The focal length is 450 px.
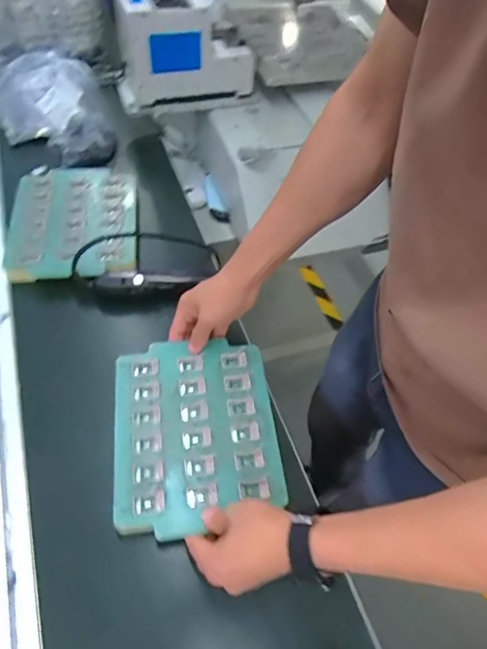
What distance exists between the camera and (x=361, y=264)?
3.299 ft

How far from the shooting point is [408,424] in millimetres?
479

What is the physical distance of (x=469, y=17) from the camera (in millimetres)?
250

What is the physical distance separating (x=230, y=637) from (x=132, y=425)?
45.0cm

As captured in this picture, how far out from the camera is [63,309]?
2.116 ft

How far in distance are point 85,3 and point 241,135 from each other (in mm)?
470

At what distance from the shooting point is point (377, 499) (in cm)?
60.6

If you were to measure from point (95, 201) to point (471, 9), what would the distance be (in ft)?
1.904

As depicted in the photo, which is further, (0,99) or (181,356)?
(0,99)

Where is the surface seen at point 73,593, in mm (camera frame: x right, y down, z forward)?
(-257, 406, 684)

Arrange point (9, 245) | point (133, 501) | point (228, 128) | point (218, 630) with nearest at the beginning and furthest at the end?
1. point (133, 501)
2. point (9, 245)
3. point (218, 630)
4. point (228, 128)

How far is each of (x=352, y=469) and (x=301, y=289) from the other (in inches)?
20.54

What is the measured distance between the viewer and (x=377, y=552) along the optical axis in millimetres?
332

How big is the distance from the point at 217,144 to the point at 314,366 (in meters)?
0.935

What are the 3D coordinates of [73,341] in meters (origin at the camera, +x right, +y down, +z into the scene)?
(-0.253, 0.025, 0.673)

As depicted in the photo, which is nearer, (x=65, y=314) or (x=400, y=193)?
(x=400, y=193)

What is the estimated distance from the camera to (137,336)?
735 millimetres

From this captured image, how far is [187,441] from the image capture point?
51.4cm

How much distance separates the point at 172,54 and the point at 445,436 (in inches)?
26.52

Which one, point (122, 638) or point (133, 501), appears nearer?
point (133, 501)

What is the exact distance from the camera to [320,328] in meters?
1.383

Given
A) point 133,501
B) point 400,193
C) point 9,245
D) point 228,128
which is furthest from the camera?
point 228,128

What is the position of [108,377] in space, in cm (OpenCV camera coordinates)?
(-21.6, 8.5, 72.8)
